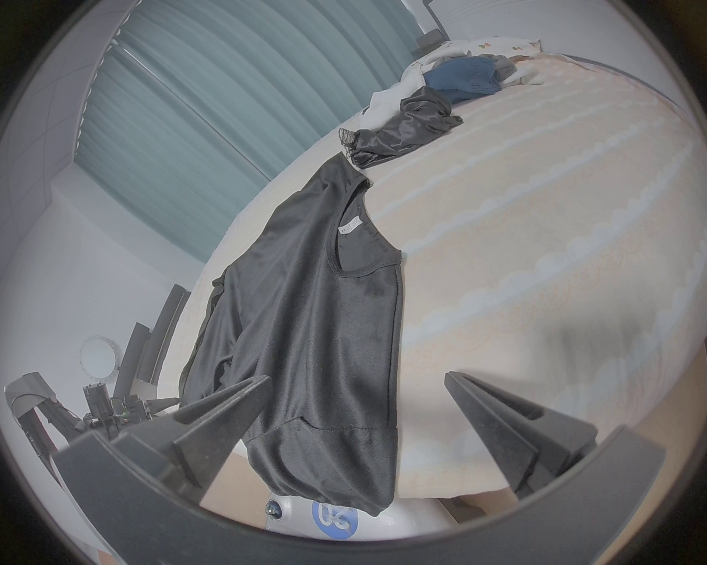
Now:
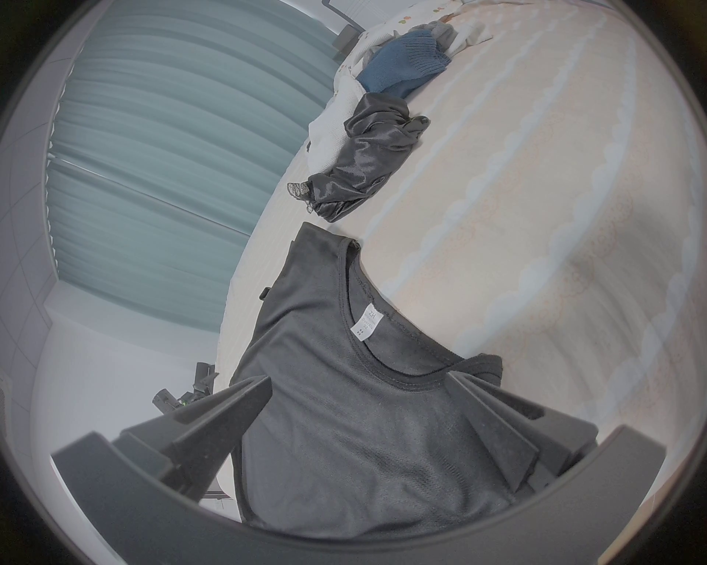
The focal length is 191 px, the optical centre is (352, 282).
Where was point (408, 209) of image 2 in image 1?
[424, 166]
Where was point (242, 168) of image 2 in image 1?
[289, 117]
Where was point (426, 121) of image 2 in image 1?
[460, 121]
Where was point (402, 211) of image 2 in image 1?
[420, 166]
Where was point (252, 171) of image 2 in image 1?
[297, 123]
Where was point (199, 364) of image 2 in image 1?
[175, 286]
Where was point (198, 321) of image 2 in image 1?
[192, 247]
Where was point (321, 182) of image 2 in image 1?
[367, 135]
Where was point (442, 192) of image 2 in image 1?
[450, 160]
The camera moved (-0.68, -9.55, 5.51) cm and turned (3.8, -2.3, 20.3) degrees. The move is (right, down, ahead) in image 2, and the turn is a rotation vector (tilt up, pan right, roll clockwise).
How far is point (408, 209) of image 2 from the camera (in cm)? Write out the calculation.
Match in image 1: (424, 166)
Lens distortion: too large to triangulate
Depth ≈ 17.4 cm
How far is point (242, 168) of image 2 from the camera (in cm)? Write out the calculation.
Match in image 1: (289, 117)
Lens distortion: too large to triangulate
Depth ≈ 116.8 cm
